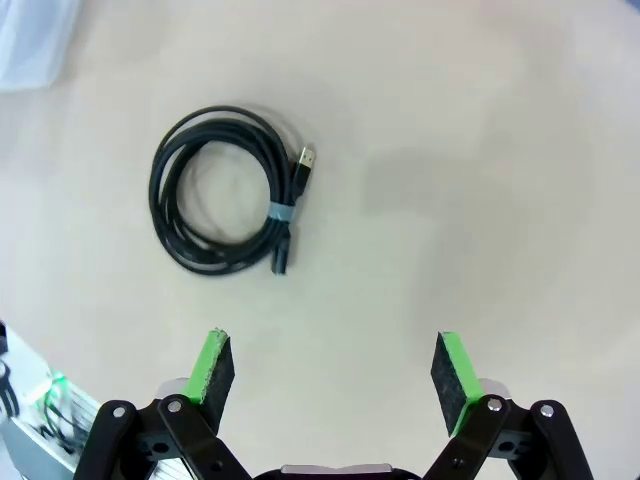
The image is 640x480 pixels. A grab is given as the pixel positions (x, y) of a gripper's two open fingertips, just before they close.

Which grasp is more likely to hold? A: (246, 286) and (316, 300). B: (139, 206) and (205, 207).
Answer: B

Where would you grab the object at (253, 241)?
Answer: [[217, 94], [223, 159]]

